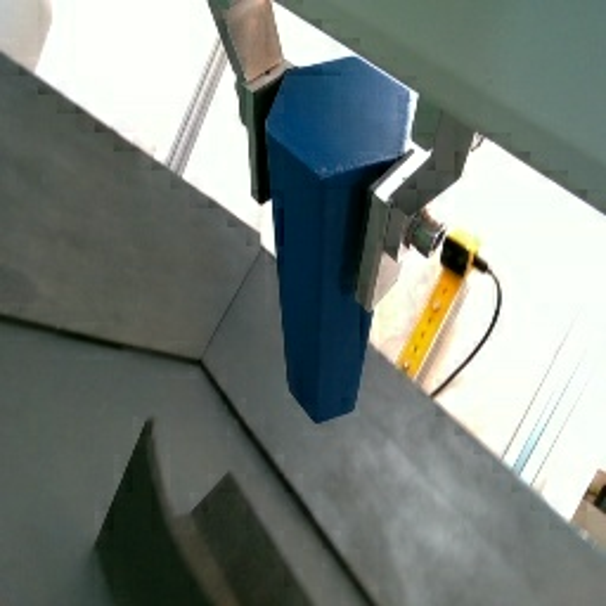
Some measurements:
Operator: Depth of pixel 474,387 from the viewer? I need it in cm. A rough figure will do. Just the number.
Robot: 55
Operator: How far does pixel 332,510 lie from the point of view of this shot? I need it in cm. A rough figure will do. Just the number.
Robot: 40
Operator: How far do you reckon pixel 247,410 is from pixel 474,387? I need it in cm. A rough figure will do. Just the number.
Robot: 33
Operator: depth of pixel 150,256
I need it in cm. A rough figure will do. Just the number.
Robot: 49
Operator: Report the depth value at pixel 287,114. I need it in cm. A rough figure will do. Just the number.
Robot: 13
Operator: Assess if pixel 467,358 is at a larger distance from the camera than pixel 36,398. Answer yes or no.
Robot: Yes
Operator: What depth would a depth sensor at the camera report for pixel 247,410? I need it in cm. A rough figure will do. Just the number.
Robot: 48
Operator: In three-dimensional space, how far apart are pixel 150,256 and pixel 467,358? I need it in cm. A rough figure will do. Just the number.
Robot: 47
